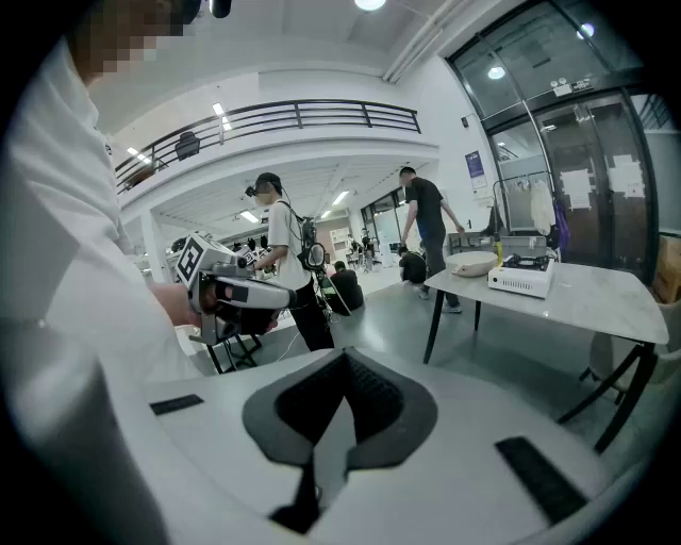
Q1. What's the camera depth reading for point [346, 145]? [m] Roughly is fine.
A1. 2.3 metres

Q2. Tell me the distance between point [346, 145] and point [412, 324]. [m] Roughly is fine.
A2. 2.8 metres

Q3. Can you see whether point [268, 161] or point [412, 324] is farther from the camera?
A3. Point [268, 161]

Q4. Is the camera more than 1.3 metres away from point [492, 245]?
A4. Yes

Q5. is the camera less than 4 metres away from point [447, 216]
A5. Yes

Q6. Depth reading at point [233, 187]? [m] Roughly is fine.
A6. 2.6 metres

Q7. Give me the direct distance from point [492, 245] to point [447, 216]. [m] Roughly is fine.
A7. 1.3 metres

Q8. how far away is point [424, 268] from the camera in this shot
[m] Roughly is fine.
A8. 2.8 metres

